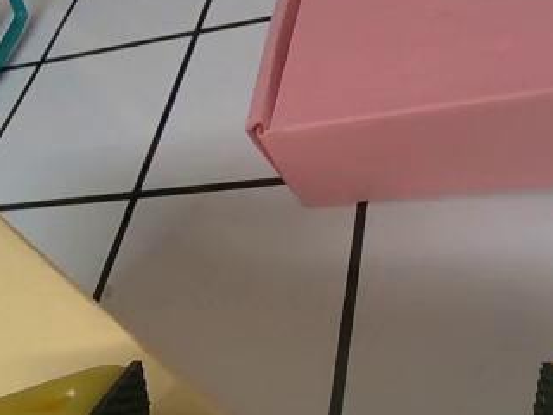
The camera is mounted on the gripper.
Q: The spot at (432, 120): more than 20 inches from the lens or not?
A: Nope.
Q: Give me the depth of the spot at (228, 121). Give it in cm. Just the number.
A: 29.1
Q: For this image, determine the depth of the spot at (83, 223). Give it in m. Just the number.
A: 0.289
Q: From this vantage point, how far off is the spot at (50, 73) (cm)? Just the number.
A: 37.0
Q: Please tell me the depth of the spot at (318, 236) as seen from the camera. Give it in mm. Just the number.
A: 238
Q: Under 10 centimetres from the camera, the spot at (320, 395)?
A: Nope.
